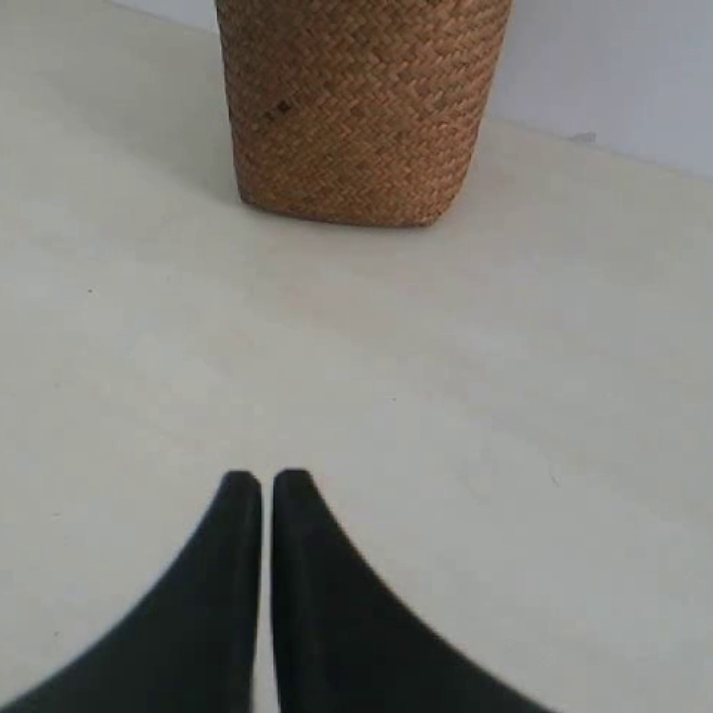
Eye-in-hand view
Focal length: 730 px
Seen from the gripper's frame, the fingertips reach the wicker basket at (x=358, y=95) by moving 6.1 centimetres right, 4.4 centimetres up and 41.3 centimetres forward.
